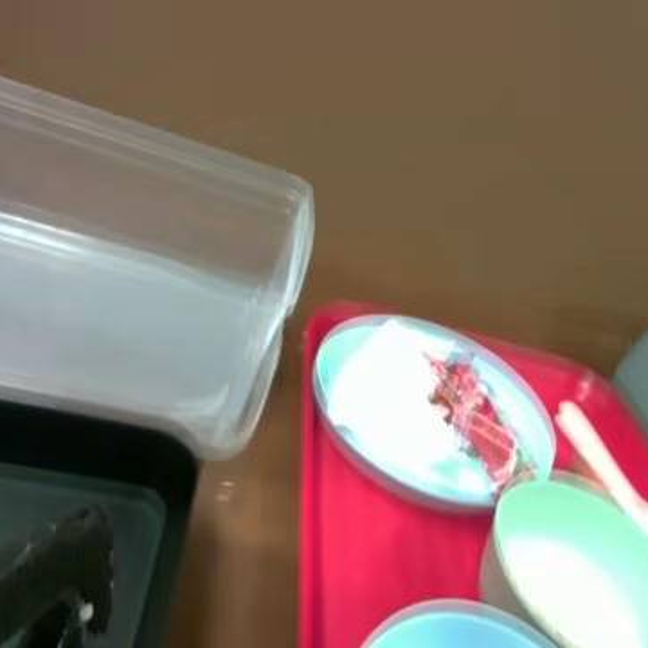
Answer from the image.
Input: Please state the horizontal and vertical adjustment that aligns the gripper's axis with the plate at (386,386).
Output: Left 1.2 centimetres; down 16.1 centimetres
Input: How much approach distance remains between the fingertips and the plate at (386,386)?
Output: 30.4 centimetres
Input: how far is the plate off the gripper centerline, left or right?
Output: Left 1.2 centimetres
